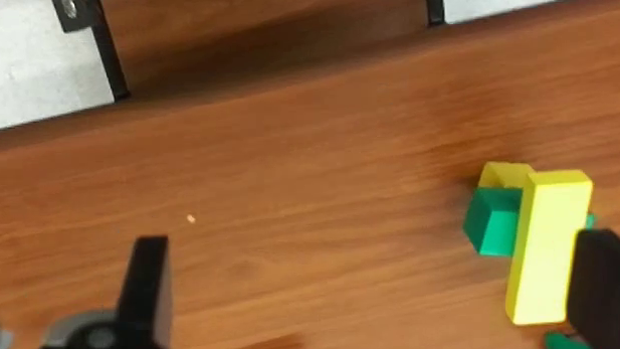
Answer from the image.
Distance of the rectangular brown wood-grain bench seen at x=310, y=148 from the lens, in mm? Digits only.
446
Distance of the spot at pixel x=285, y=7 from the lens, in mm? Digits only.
1143
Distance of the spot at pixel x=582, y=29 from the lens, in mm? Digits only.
438
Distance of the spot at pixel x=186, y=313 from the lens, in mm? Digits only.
487
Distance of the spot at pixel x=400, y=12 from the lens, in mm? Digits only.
1179
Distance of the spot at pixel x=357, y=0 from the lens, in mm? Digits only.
1158
